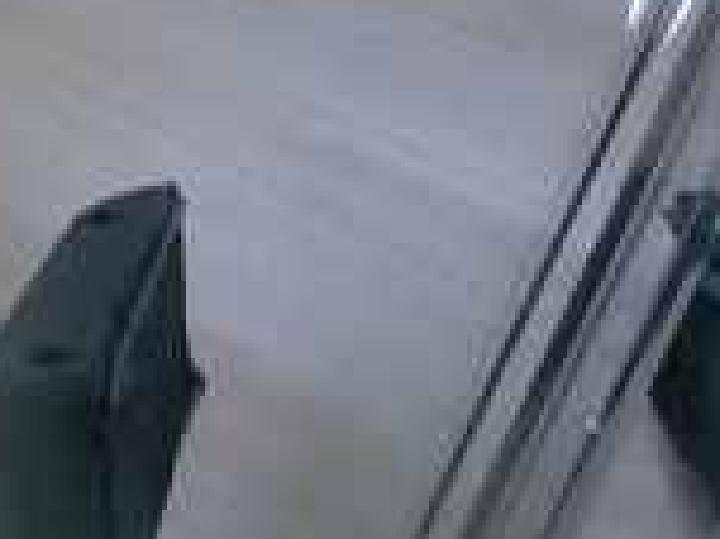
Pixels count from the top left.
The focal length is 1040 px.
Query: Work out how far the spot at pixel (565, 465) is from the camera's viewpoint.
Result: 4.3 in
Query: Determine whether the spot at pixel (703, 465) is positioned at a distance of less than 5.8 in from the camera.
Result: yep
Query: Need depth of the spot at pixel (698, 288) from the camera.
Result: 3.3 in
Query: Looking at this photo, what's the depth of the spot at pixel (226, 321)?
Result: 5.1 in
